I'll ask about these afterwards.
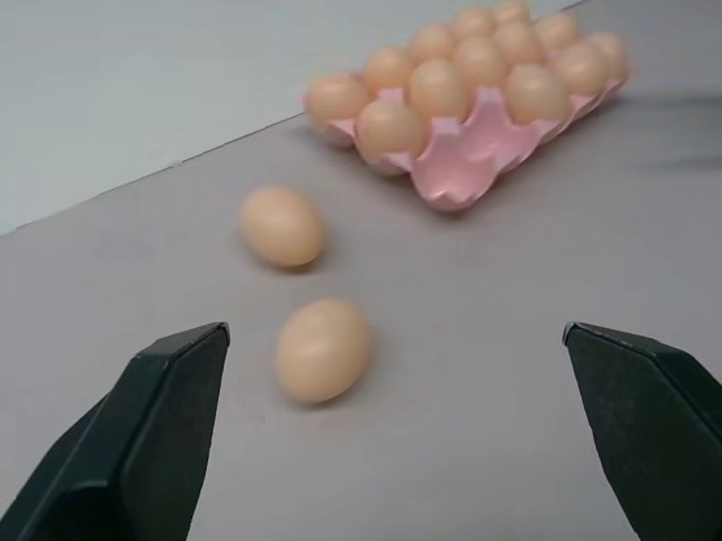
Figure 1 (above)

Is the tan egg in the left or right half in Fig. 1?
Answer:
right
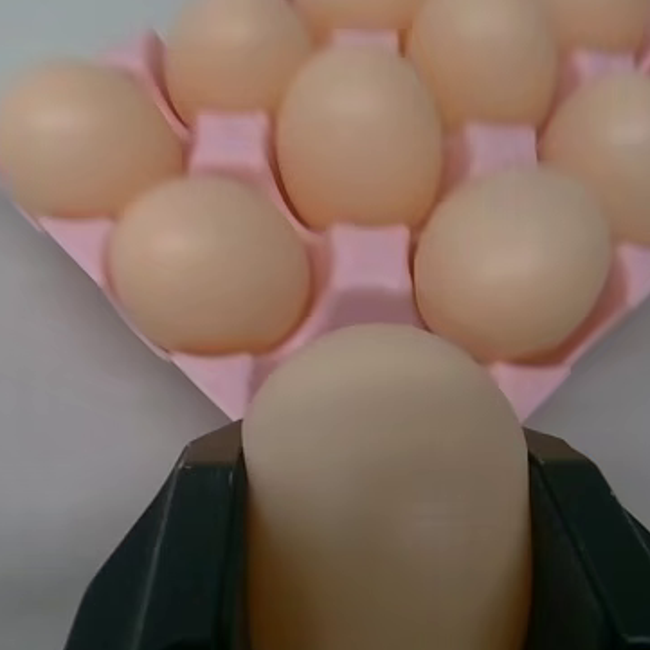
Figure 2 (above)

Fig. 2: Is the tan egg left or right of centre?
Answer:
left
